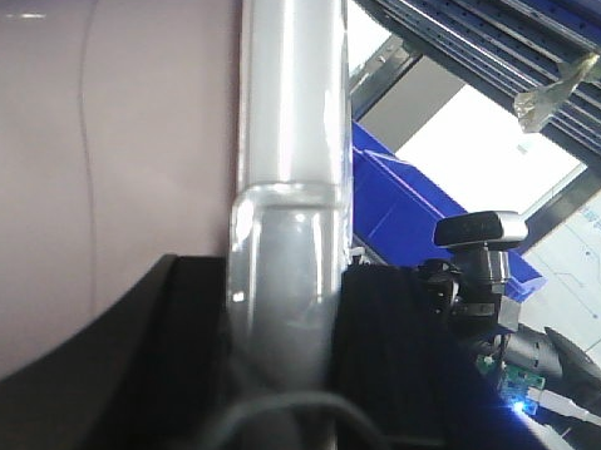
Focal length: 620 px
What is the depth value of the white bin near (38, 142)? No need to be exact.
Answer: 12 cm
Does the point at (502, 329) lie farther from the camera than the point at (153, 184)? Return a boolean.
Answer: true
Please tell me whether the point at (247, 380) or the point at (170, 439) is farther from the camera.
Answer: the point at (247, 380)
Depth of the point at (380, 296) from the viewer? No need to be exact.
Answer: 10 cm
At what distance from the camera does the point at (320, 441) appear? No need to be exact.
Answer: 10 cm
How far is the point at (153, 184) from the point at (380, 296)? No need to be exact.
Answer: 5 cm
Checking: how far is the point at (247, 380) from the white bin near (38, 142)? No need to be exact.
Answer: 6 cm
